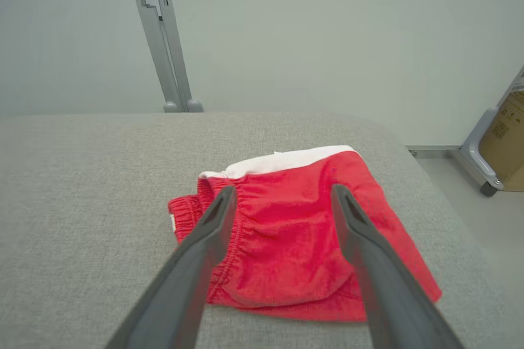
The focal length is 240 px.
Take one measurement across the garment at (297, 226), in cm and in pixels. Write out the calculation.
Physical span ≈ 14.5 cm
Endpoints: (278, 153), (323, 320)
Span in the image = √((323 − 278)² + (320 − 153)²) = 173 px
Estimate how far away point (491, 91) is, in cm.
64.0
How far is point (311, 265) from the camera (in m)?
0.161
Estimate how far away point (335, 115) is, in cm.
38.4
